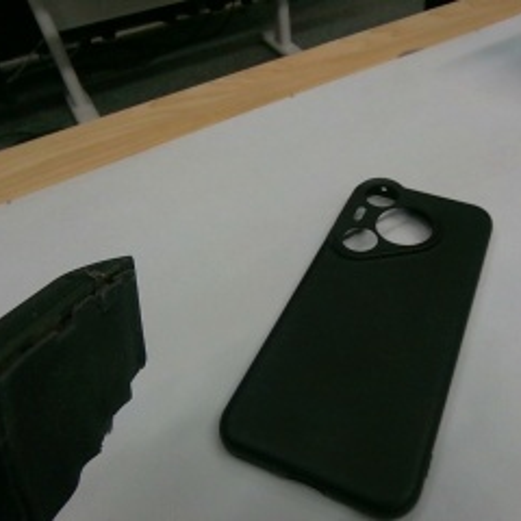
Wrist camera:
[request] Tell me the width of the black phone case near (333, 413) in the real world.
[reply] 3.0 inches
